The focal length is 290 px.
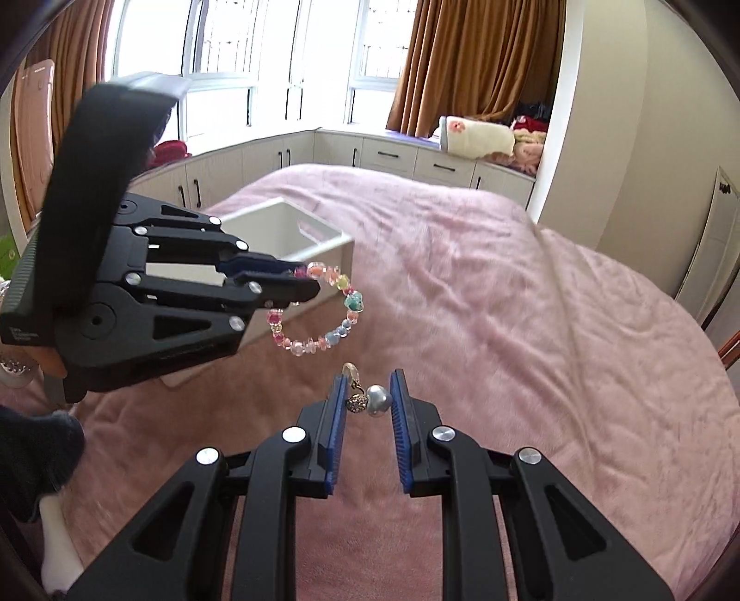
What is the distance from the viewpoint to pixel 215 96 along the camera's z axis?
1340 millimetres

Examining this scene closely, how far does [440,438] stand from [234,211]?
0.67 meters

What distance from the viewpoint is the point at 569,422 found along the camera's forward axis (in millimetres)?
232

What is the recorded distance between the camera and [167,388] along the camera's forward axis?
26.3 centimetres

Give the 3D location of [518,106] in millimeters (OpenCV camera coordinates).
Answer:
(1020, -1385, 1392)

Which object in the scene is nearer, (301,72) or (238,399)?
(238,399)

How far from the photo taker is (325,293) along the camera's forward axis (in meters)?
0.40

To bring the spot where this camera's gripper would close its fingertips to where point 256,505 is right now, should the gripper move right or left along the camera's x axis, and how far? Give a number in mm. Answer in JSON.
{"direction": "left", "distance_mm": 28}

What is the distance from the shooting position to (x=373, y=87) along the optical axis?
71.34 inches

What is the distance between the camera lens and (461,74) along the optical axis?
57.08 inches

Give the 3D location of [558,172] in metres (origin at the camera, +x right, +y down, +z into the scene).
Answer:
(0.890, -0.636, 1.010)

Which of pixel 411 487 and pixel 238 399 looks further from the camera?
pixel 238 399

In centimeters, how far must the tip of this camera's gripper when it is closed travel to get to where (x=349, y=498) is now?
15.2

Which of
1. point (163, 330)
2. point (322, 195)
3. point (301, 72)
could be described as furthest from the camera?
point (301, 72)

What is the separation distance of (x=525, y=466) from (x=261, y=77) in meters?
2.58

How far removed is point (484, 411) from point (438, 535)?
0.448ft

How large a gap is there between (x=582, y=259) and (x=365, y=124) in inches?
82.52

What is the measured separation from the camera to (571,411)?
0.24m

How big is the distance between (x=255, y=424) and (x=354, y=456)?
0.11 metres

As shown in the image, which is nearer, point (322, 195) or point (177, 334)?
point (177, 334)

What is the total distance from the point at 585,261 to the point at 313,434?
0.88 metres

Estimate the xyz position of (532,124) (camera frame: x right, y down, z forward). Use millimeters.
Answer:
(1004, -1134, 1275)

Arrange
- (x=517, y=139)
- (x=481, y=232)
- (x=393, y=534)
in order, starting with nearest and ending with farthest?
(x=393, y=534), (x=481, y=232), (x=517, y=139)

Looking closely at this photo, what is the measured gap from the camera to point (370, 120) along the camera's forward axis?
6.647 feet

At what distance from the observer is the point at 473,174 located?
1.47 m

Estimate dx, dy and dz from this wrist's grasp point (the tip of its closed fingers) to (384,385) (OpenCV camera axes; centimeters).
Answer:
(1.4, 4.9, 17.5)

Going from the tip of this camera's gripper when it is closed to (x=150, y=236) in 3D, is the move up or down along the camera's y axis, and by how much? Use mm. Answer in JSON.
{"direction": "up", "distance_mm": 73}
